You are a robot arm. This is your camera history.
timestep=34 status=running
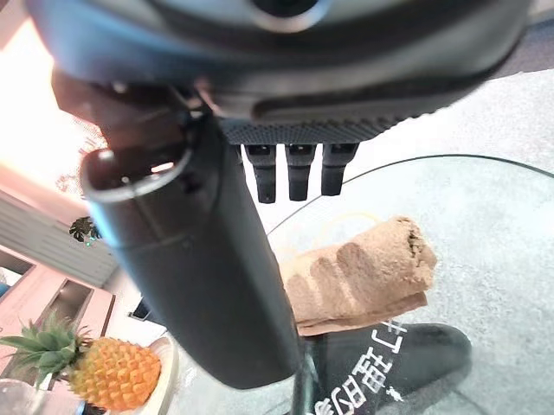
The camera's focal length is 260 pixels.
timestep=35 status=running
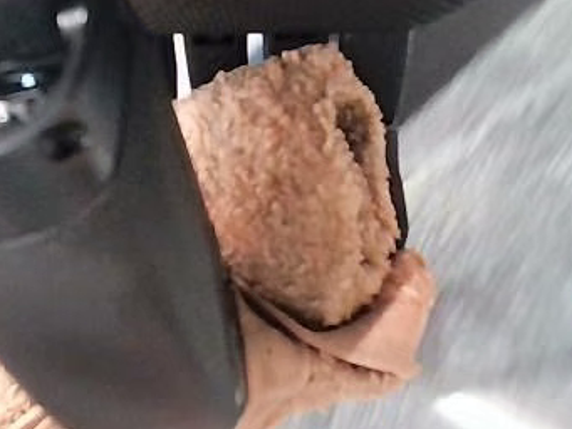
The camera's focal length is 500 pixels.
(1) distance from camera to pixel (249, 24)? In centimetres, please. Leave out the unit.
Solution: 7.0
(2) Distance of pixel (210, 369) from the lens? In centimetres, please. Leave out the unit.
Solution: 8.3
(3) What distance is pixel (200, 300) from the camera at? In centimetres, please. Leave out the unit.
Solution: 7.7
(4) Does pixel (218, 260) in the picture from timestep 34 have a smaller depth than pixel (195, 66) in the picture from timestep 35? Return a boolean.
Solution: True
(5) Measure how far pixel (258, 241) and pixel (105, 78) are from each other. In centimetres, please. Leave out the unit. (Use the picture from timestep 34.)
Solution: 5.2
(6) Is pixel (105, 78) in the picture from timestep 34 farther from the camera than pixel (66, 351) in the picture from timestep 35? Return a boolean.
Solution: False
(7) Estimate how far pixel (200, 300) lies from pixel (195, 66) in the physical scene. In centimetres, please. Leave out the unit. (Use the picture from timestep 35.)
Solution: 4.8
